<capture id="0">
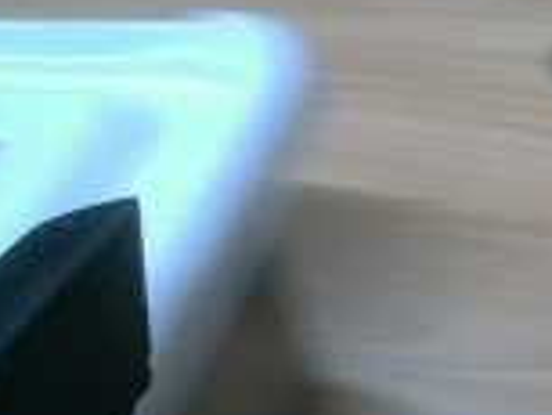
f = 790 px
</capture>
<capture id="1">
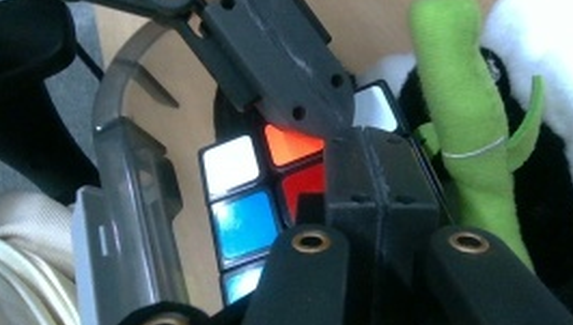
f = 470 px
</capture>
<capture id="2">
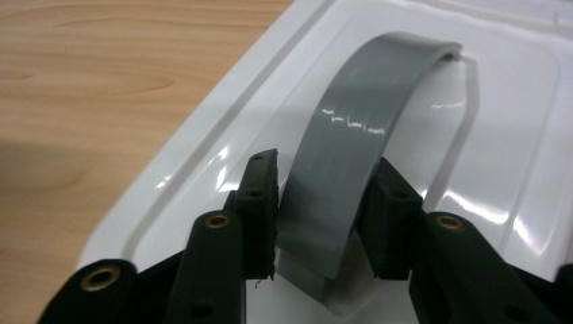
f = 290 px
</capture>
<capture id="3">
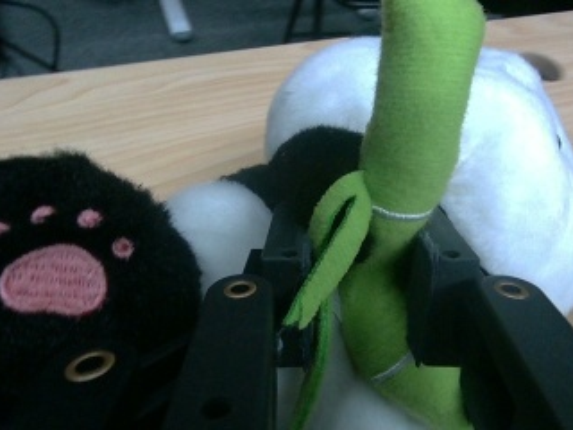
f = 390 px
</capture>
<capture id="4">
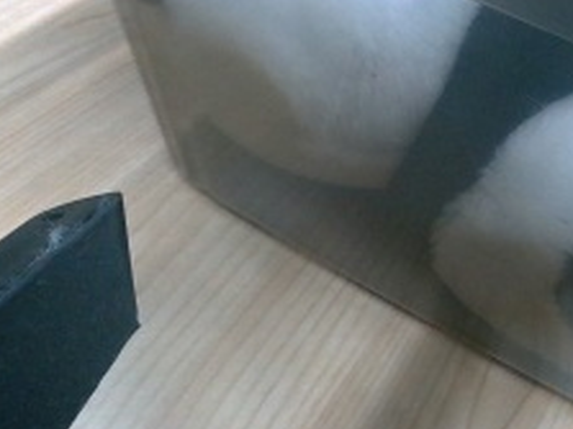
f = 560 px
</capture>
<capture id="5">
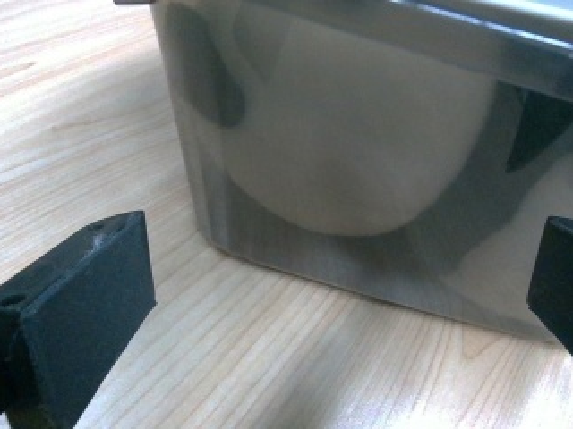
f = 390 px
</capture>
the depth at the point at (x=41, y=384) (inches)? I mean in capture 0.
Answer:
3 inches
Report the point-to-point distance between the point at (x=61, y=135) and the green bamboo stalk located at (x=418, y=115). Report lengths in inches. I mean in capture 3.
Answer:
11 inches
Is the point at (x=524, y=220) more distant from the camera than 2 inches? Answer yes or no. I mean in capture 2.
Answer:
yes
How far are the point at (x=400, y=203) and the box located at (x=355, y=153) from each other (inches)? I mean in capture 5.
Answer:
1 inch
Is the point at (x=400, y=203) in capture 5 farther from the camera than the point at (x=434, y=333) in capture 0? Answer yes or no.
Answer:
no
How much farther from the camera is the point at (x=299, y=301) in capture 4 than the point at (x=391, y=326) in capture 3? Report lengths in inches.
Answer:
3 inches
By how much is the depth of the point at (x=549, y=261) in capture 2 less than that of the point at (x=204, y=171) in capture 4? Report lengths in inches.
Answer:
3 inches
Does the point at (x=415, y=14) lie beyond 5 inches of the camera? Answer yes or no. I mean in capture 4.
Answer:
no
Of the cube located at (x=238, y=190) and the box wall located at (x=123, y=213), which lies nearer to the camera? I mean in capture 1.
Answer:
the cube
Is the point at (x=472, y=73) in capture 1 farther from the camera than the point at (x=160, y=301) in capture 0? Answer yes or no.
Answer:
no
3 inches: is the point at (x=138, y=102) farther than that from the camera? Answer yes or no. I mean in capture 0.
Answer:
yes
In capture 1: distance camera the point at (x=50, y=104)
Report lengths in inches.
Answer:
18 inches
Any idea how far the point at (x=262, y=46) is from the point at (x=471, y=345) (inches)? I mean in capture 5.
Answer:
6 inches
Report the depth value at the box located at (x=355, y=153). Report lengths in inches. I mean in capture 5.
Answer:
5 inches
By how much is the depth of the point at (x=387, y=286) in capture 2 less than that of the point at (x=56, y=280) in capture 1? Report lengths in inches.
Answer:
7 inches
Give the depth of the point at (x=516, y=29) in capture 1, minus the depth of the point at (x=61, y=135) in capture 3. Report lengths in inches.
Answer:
-6 inches
